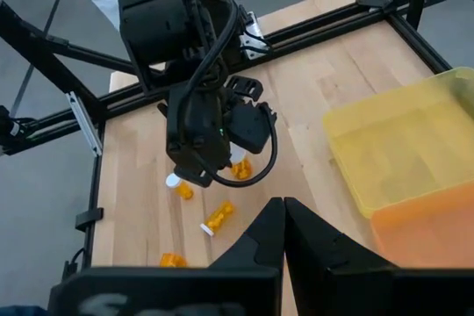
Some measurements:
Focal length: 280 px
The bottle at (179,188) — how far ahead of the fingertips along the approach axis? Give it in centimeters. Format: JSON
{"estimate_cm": 35.4}
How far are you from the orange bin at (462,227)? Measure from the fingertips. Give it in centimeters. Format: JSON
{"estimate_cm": 40.8}
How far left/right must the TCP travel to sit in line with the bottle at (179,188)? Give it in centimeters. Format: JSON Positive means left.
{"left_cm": 14.2}
